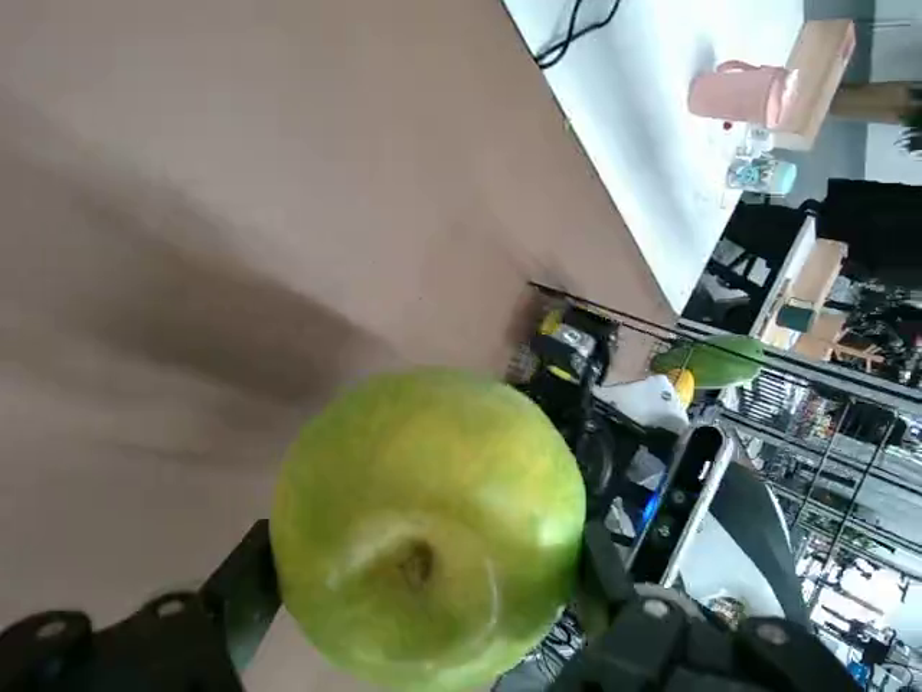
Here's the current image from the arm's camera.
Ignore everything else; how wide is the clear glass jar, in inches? 3.1 inches
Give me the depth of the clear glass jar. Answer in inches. 46.9 inches
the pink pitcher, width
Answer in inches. 4.0 inches
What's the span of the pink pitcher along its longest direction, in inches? 6.2 inches
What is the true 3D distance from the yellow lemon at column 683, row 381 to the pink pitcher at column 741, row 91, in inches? 21.0 inches
